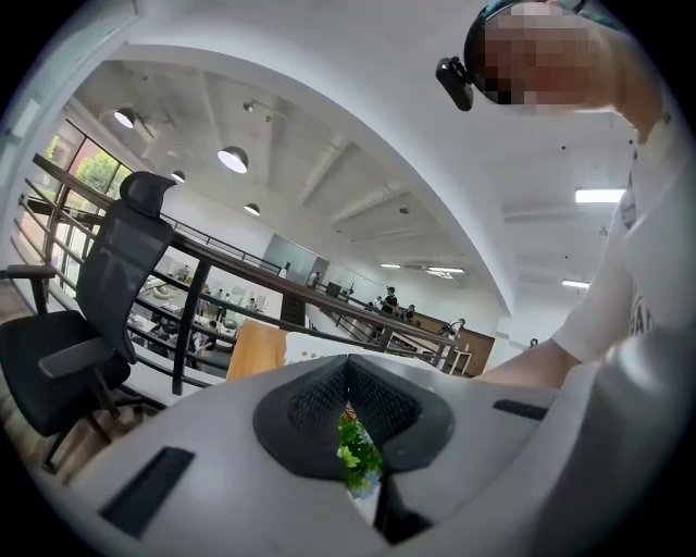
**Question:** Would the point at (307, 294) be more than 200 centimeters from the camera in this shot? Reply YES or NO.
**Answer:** NO

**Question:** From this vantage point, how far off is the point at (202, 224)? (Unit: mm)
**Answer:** 4750 millimeters

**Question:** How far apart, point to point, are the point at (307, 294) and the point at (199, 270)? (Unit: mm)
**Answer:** 569 millimeters

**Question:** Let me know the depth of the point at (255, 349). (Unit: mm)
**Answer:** 498 millimeters

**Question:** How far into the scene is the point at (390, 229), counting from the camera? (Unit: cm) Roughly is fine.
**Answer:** 500 centimeters

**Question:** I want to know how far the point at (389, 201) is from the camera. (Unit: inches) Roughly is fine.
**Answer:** 148 inches

